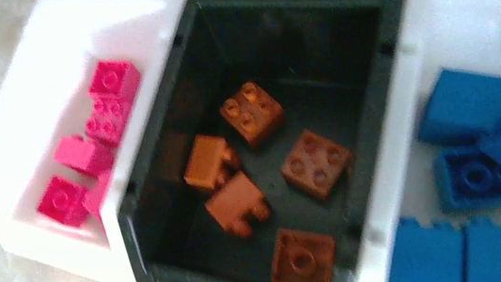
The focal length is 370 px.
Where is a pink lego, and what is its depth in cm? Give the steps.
Position in the image: (61, 206)
Opposite edges: (58, 221), (75, 183)
Span in the image = sqrt((75 - 58)**2 + (221 - 183)**2) = 42 px
Actual span ~ 3.0 cm
Depth = focal length * actual span / span in the image = 370 * 3.0 / 42 = 26.4 cm
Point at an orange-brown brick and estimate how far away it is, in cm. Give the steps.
Position in the image: (256, 115)
Opposite edges: (235, 94), (272, 133)
Span in the image = sqrt((272 - 235)**2 + (133 - 94)**2) = 54 px
Actual span ~ 3.7 cm
Depth = focal length * actual span / span in the image = 370 * 3.7 / 54 = 25.4 cm
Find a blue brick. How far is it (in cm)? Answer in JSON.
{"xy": [427, 265], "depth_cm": 18.3}
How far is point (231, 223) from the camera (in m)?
0.22
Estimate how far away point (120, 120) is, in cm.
28.2
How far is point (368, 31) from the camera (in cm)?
19.4
